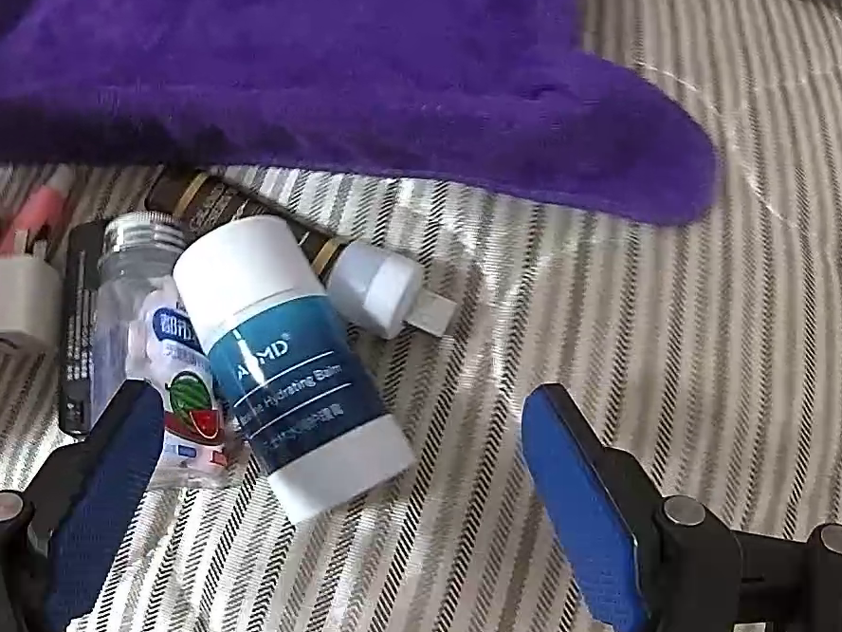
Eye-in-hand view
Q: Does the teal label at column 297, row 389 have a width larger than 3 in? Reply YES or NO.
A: NO
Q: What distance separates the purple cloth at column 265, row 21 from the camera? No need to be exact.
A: ~9 in
